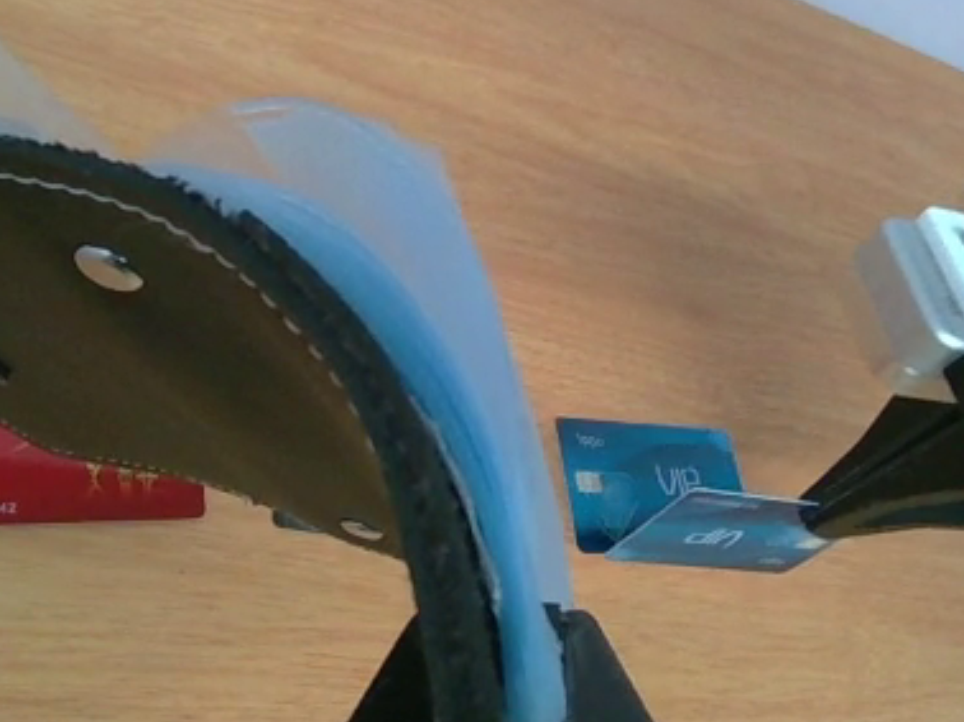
- Turning the camera which way, right or left, would succeed in moving the blue card located at (x=631, y=473) toward the centre of the frame?
- Right
- In a horizontally flipped, selfie-style version of this photo, is the blue card located at (x=631, y=473) on the left or right?
- Left
